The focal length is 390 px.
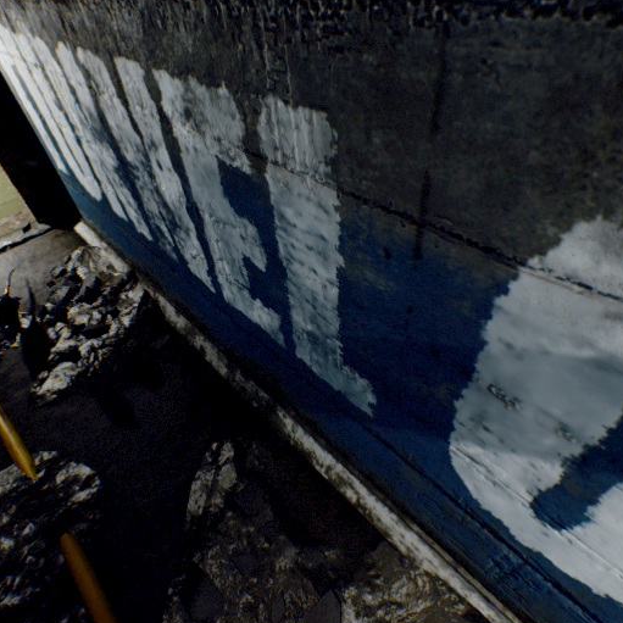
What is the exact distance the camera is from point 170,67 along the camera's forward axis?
3.38 ft

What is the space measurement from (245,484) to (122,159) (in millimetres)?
1680

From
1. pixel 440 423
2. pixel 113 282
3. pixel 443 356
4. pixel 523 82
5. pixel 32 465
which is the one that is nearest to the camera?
pixel 523 82

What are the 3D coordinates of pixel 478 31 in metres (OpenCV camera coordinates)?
(0.21, -0.36, 0.49)

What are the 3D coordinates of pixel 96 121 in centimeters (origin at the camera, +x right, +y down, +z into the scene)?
(-101, -90, 172)

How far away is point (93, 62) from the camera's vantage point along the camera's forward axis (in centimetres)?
137

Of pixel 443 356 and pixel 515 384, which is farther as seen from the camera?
pixel 443 356

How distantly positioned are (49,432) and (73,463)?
12.1 inches

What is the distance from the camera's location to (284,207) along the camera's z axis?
3.40ft

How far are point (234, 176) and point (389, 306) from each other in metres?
0.59

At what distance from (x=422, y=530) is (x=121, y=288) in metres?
2.52

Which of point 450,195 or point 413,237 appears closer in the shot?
point 450,195

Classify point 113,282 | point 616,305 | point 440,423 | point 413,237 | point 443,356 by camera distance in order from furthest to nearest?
point 113,282 → point 440,423 → point 443,356 → point 413,237 → point 616,305

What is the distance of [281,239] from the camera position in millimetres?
1147

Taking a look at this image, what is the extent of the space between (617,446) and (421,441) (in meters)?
0.58

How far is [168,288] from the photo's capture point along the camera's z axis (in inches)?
101

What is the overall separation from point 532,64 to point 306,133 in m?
0.45

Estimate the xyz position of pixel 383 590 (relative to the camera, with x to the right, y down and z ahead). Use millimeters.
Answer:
(285, 1124, 1688)

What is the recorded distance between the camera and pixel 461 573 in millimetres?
1599

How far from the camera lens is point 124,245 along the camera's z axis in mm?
2824

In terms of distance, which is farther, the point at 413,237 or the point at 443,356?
the point at 443,356

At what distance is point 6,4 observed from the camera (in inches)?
66.6

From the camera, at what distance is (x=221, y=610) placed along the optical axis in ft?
5.35
